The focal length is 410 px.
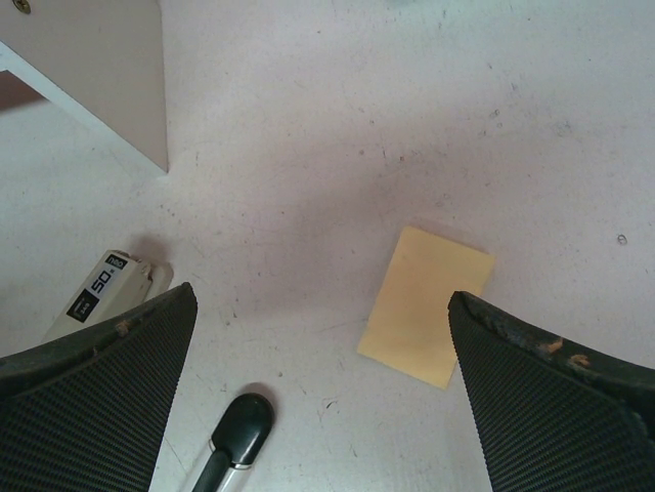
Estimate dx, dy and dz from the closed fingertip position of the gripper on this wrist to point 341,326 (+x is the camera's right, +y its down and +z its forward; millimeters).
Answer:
(10, 26, 82)

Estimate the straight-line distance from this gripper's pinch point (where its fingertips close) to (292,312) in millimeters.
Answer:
93

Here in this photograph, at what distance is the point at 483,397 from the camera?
11.7 centimetres

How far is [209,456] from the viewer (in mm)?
227

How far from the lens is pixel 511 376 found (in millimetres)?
100

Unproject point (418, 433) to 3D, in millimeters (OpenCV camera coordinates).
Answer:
(48, 95, 210)

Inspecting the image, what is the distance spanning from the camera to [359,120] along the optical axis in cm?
26.3

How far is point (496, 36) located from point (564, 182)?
0.108 meters

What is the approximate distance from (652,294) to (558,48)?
156mm

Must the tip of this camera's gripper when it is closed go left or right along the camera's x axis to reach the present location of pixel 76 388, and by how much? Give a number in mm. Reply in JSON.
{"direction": "left", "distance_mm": 48}

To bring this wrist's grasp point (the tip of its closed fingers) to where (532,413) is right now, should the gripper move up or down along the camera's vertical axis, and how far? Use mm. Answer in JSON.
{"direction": "down", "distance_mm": 19}

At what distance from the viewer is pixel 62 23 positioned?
0.201 metres

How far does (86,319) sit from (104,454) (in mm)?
149

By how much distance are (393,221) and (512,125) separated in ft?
0.304

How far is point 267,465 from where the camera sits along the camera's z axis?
22.0cm

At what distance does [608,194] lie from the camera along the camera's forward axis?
223mm

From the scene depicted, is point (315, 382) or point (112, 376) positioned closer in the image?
point (112, 376)

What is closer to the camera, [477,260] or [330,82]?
[477,260]

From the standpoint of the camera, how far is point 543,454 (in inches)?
3.35

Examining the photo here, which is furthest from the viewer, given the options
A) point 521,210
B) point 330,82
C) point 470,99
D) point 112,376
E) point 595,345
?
point 330,82

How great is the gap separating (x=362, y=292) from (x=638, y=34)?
22.7 centimetres

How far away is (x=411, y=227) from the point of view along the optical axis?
0.225 metres

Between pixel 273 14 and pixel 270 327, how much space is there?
22.8 centimetres

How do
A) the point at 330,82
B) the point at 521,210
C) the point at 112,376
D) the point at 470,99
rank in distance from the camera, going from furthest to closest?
1. the point at 330,82
2. the point at 470,99
3. the point at 521,210
4. the point at 112,376

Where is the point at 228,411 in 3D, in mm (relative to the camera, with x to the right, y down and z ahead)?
(-54, 88, 221)

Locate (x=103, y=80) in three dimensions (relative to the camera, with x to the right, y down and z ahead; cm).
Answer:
(-12.5, -9.6, 22.6)

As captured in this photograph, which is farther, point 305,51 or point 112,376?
point 305,51
